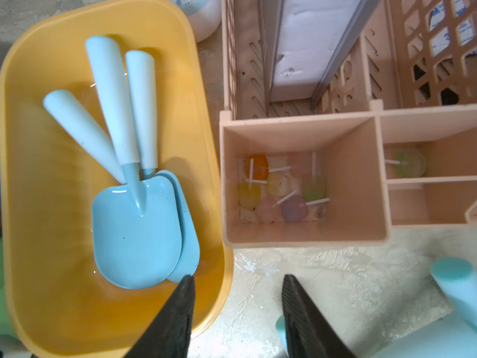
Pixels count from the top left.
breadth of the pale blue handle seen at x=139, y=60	2.1 cm
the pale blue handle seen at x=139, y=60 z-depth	17.6 cm
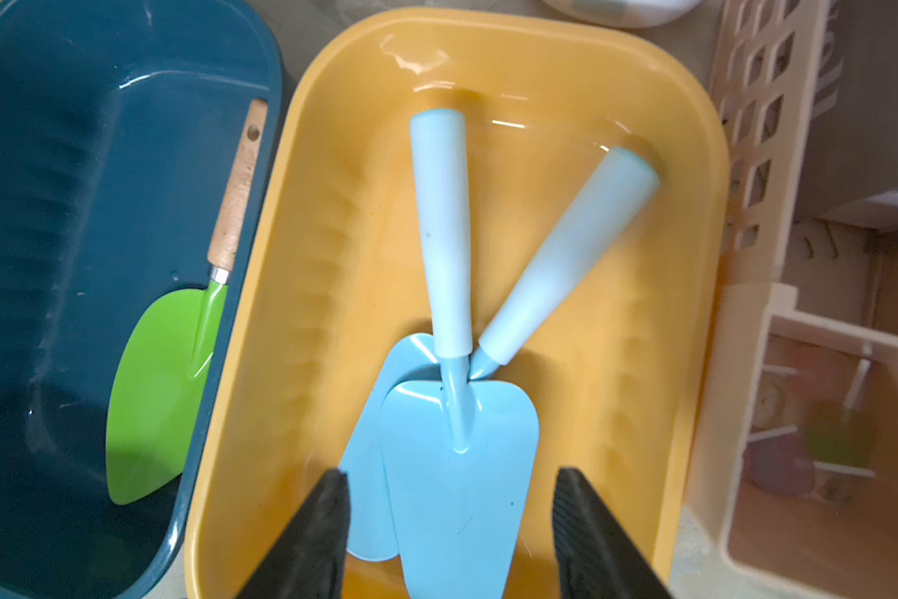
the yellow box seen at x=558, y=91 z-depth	20.5 cm
